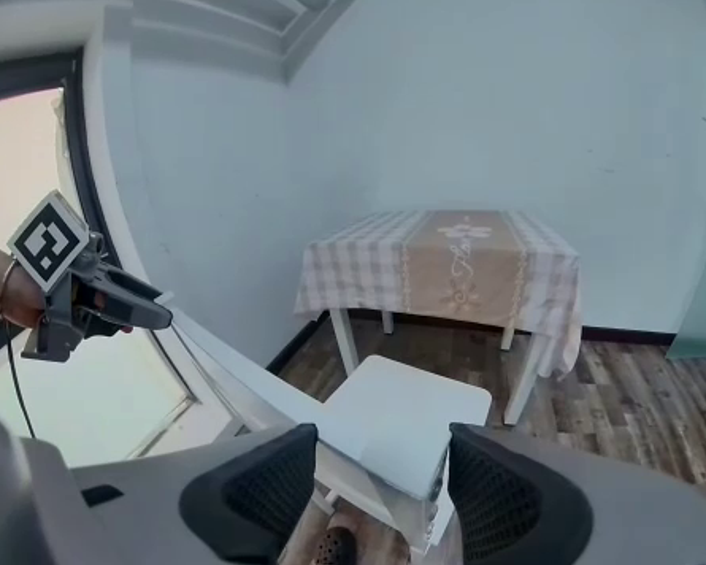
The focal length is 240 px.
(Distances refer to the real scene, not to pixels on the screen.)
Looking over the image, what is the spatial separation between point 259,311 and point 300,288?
1.594 feet

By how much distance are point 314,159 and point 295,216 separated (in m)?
0.357

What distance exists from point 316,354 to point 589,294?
5.246 ft

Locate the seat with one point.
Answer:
(397, 419)

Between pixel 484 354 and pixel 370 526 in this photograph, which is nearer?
pixel 370 526

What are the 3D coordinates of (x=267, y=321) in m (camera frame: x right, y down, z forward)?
(-0.459, 0.201, 1.242)

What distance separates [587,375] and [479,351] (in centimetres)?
60.1

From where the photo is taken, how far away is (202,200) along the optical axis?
89.4 centimetres

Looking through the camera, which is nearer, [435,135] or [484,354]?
[435,135]

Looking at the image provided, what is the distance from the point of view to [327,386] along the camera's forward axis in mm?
1155

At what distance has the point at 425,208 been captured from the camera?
1.176 meters

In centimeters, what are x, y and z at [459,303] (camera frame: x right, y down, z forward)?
(29.8, 5.7, 62.4)

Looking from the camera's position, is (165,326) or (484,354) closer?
(165,326)

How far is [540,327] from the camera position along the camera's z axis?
1.725ft

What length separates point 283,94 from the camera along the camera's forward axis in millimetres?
1207

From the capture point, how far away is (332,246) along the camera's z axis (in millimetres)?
747

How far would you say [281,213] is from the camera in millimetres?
1293

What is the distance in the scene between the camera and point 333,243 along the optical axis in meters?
0.743
